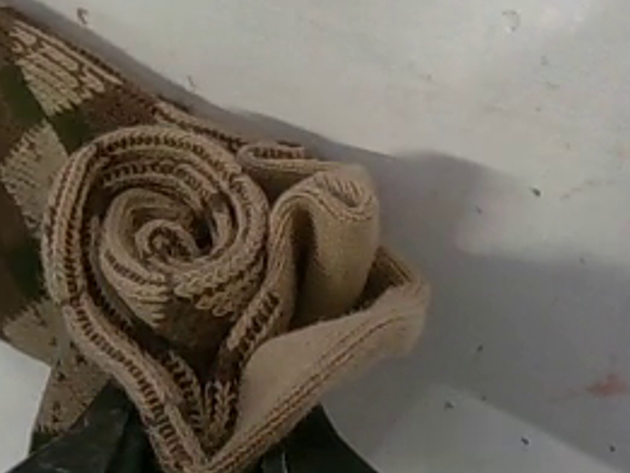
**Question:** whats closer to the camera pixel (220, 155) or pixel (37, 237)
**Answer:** pixel (220, 155)

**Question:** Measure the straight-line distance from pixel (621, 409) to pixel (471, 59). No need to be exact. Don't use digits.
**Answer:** five centimetres

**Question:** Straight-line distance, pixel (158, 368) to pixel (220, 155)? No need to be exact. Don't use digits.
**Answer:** three centimetres

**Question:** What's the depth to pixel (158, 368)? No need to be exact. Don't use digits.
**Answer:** twelve centimetres

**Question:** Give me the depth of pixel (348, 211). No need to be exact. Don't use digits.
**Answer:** thirteen centimetres

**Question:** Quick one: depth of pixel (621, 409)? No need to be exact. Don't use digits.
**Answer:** fourteen centimetres

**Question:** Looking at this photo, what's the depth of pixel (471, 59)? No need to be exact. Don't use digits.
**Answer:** thirteen centimetres

